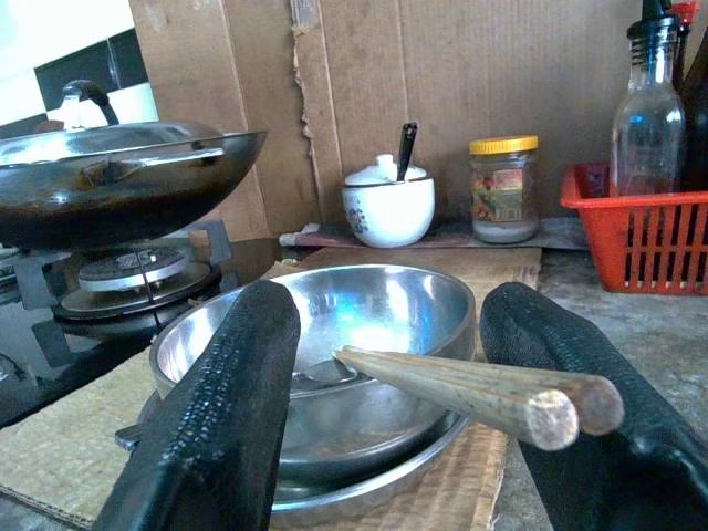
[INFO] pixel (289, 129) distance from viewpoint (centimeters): 70
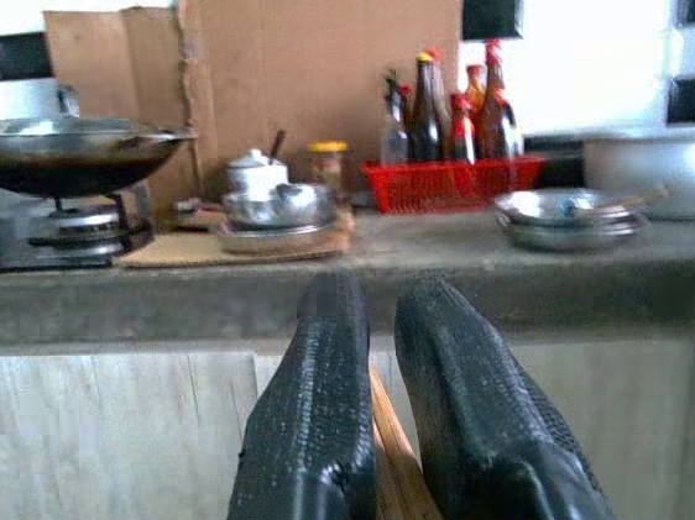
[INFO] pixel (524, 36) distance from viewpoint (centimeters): 101
